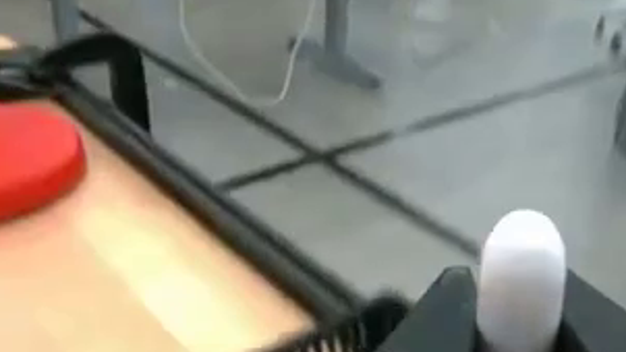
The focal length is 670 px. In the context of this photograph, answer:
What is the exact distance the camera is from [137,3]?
395.0cm

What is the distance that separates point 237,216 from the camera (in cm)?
44.3

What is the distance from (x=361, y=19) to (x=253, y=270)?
11.772 ft

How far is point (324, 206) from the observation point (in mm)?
2065

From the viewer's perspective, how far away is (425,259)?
1.82 m

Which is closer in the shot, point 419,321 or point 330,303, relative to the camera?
point 419,321

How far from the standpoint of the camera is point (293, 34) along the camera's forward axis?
3.59 m

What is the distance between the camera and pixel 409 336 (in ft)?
0.26

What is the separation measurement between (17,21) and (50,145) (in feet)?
10.31

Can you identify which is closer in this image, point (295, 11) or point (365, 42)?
point (365, 42)

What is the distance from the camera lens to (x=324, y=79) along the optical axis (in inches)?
117.98

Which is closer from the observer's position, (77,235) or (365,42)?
(77,235)

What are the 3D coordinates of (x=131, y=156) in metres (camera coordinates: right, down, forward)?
(-0.131, -0.015, 0.529)

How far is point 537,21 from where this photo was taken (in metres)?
3.96

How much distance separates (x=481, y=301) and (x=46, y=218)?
42.9 cm

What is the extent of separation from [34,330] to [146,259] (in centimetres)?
7.5

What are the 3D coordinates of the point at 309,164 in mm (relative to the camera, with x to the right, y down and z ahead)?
(2, -38, 2307)

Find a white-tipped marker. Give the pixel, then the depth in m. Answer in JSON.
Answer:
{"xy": [519, 299], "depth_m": 0.078}
